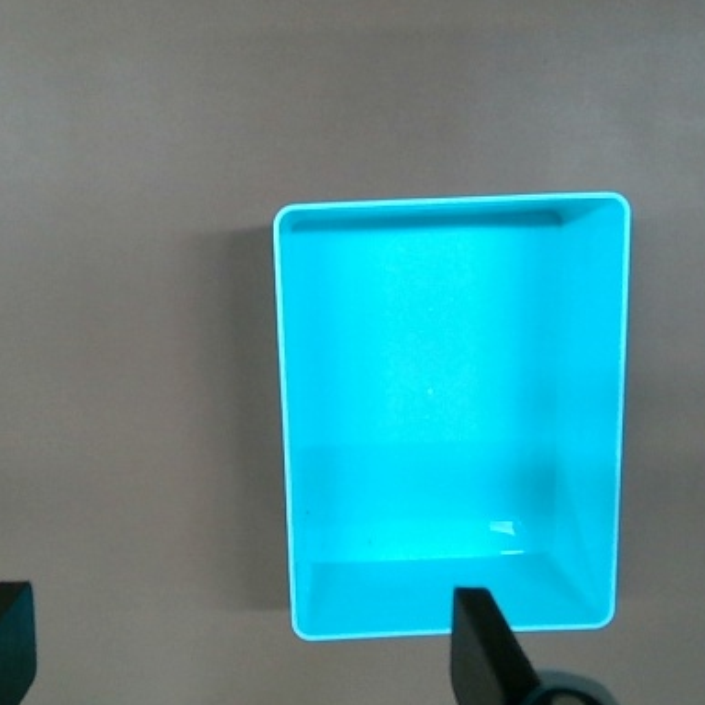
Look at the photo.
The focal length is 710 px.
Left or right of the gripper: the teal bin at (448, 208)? Right
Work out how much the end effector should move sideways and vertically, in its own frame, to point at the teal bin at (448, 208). Right: 12.2 centimeters / up: 11.3 centimeters
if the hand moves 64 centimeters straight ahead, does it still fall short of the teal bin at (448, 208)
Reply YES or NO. NO
